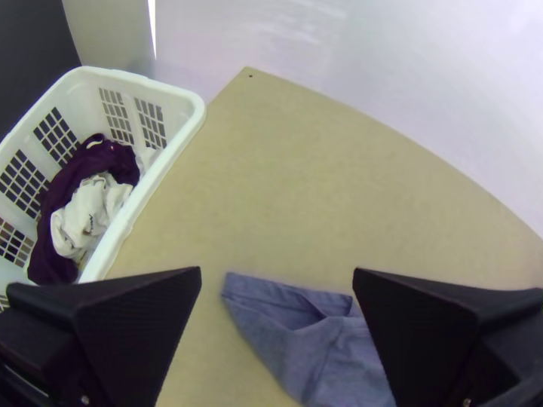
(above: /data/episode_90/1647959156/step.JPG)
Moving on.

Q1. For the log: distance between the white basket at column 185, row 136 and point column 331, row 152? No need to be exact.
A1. 8 inches

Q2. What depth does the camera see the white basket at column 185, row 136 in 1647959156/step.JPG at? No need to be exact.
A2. 14 inches

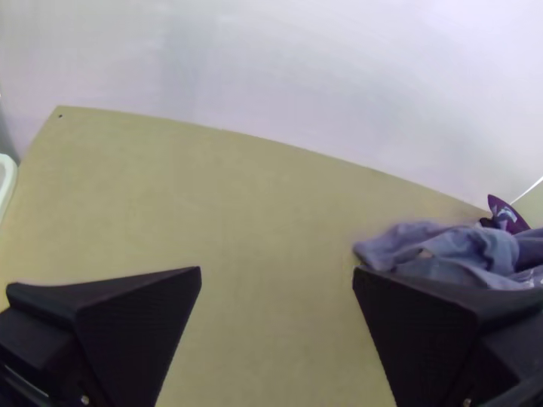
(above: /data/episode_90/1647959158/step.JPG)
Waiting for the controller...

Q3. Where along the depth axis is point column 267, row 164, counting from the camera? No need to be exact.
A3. 15 inches

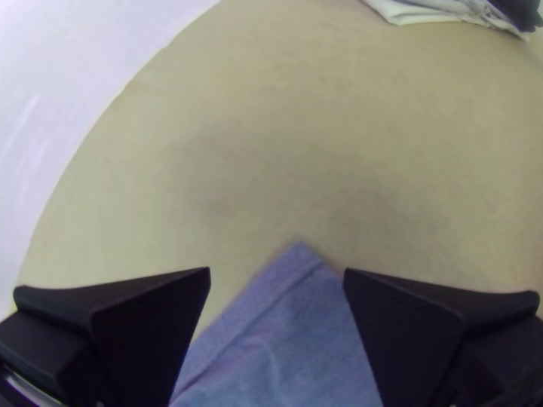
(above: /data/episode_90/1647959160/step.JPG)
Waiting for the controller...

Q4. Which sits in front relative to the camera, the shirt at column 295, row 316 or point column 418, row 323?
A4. point column 418, row 323

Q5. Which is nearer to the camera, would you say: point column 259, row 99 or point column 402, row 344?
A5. point column 402, row 344

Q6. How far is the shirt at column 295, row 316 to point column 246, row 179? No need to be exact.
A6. 4 inches

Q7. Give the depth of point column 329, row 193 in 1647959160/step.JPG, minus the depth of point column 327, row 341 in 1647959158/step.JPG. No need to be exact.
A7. -4 inches

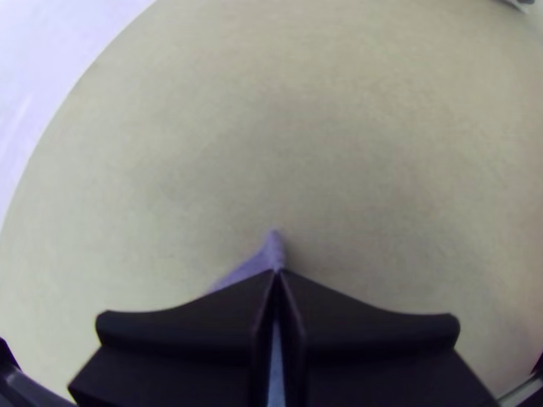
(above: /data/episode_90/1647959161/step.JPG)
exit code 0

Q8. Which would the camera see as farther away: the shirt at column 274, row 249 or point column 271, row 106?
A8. point column 271, row 106

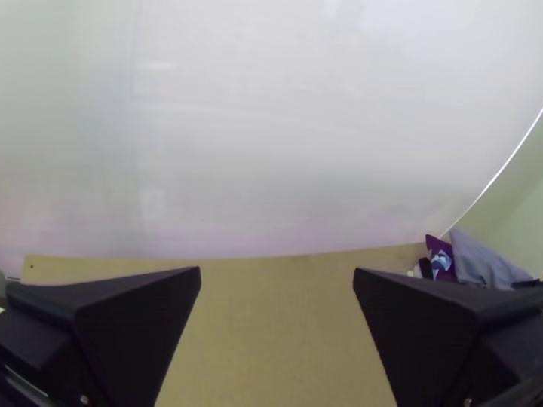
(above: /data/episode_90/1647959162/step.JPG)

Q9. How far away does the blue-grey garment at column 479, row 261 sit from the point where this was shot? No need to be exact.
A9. 20 inches

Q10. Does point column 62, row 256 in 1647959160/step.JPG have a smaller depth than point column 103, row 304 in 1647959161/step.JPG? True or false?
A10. false

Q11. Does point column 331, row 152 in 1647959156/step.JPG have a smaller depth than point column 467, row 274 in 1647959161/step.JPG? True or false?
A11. false

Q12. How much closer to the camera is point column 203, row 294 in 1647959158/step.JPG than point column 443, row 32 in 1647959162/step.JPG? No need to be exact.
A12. 3 inches

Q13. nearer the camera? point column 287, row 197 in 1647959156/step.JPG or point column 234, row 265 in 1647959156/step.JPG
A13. point column 234, row 265 in 1647959156/step.JPG

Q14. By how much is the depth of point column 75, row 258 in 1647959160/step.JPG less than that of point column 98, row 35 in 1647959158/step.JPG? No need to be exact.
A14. 6 inches

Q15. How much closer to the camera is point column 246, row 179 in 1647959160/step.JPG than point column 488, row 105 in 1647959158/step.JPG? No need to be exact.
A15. 10 inches

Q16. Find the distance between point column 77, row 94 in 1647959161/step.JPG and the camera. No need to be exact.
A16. 7 inches

